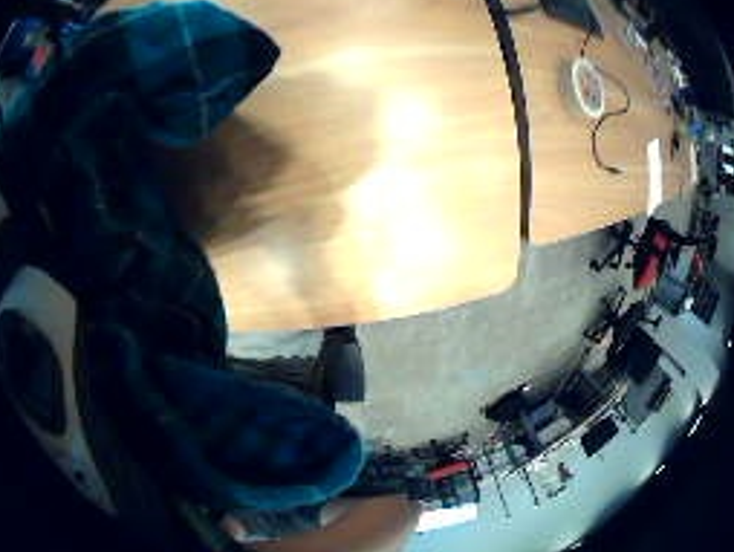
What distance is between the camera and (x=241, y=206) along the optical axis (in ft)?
0.64

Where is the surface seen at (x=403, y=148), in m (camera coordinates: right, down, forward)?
(0.032, -0.106, 0.168)

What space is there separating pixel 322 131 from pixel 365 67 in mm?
66

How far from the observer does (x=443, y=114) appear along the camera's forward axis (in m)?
0.15

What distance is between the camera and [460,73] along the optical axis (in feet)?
0.42

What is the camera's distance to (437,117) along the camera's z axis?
0.496 feet

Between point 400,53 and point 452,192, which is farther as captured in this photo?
point 452,192

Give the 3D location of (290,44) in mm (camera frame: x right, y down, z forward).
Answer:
(-64, -189, 114)

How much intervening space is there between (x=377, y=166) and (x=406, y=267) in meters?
0.11

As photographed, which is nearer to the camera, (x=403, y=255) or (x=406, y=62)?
(x=406, y=62)

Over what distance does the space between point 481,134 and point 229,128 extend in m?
0.23

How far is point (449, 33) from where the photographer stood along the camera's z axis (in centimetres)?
10.7

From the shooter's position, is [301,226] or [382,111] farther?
[301,226]

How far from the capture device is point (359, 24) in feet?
0.35

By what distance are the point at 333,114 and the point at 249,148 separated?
0.275 feet

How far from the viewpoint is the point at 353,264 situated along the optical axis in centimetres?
23.4

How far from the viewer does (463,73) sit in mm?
128

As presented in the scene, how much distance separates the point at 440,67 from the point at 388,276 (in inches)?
8.11

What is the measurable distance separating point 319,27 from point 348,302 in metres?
0.28

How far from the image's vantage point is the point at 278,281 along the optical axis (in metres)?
0.25

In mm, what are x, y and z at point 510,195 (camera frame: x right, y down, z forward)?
(142, -72, 187)
